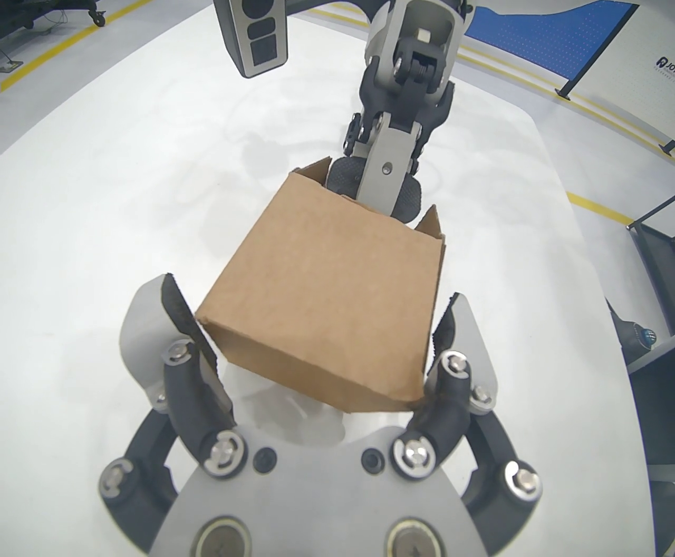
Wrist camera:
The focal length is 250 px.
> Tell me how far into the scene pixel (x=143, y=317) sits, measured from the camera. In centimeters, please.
Roughly 7.7 centimeters.
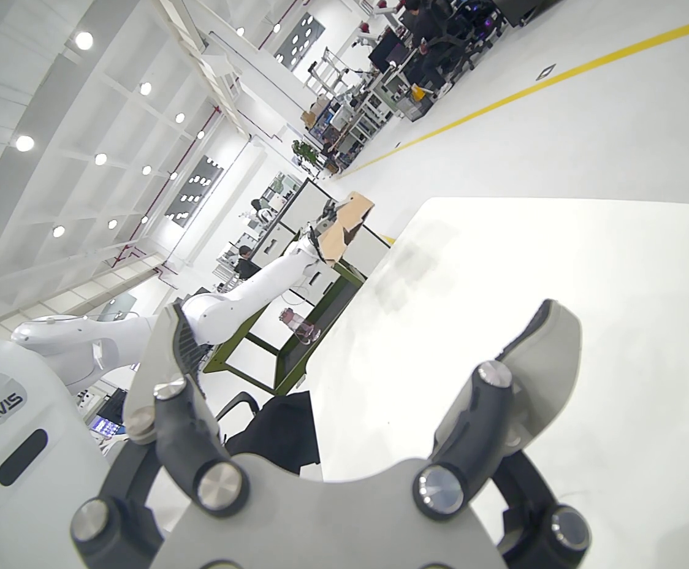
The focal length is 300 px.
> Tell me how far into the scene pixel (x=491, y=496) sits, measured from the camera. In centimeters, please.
Roughly 28.0 centimeters.
